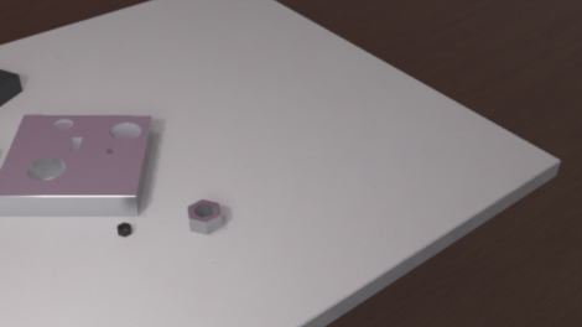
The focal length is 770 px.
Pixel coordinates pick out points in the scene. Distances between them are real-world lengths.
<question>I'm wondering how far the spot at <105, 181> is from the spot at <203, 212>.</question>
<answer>13 centimeters</answer>
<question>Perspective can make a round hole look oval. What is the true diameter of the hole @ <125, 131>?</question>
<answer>4 centimeters</answer>
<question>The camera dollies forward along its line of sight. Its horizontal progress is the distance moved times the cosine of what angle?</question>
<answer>37°</answer>
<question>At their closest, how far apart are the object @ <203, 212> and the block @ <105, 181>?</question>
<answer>6 centimeters</answer>
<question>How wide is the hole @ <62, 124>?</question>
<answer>3 centimeters</answer>
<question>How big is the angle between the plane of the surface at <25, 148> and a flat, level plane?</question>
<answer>0°</answer>
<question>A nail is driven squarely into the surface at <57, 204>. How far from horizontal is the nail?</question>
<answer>0°</answer>
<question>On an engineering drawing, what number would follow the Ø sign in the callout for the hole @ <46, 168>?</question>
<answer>5 centimeters</answer>
